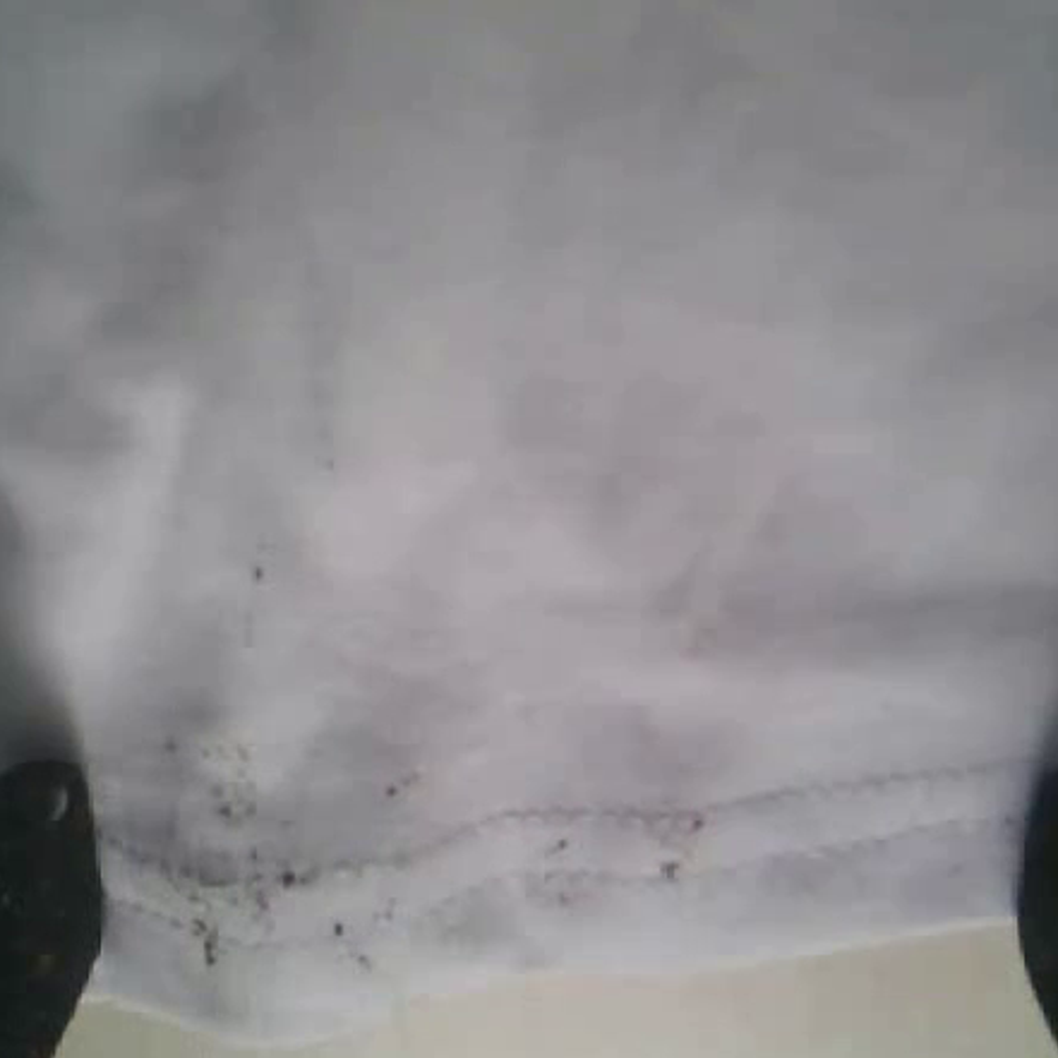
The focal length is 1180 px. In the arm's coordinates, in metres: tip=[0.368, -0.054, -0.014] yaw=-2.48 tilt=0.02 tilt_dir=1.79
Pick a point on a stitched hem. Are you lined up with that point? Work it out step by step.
Stitched hem: at (569, 876)
Going straight down, the gripper lands at: (555, 842)
Gap right in the picture ≈ 0.002 m
Gap up in the picture ≈ -0.003 m
Picture right, in the arm's axes = (cos(yaw), sin(yaw)) = (cos(-2.48), sin(-2.48)) = (-0.789, -0.614)
Picture up, in the arm's axes = (-sin(yaw), cos(yaw)) = (0.614, -0.789)
Move = gap right × picture right + gap up × picture up = 0.002 × (-0.789, -0.614) + (-0.003) × (0.614, -0.789) = (-0.003, 0.001) m
New position = tip + move = (0.368, -0.054) + (-0.003, 0.001) = (0.365, -0.053) m
Length of the move = √((-0.003)² + 0.001²) = 0.003 m
Lined up (within 0.02 m)? 0.003 < 0.02, so yes
